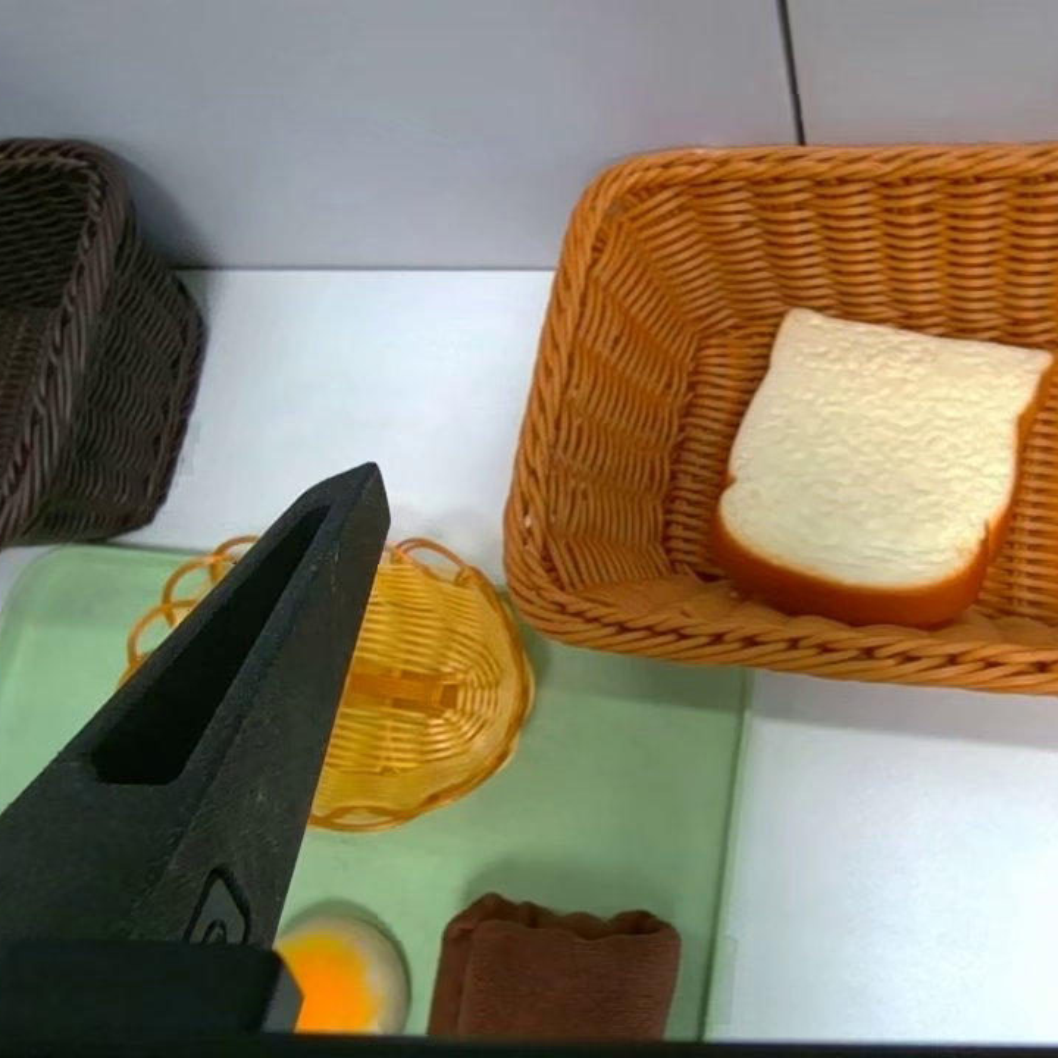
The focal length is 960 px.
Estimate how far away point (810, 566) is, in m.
0.32
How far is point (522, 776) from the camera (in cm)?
40.2
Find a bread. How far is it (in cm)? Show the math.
Position in the image: (872, 475)
Edge pixels: (738, 432), (1010, 508)
Size in pixels = sqrt((1010 - 738)^2 + (508 - 432)^2) = 282 px
Real size: about 10.1 cm
Depth = focal length * real size / size in pixels = 960 * 10.1 / 282 = 34.4 cm
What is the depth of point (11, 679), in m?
0.48
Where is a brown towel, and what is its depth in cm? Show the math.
Position in the image: (551, 974)
Edge pixels: (440, 962), (673, 989)
Size in pixels = sqrt((673 - 440)^2 + (989 - 962)^2) = 235 px
Real size: about 8.6 cm
Depth = focal length * real size / size in pixels = 960 * 8.6 / 235 = 35.1 cm
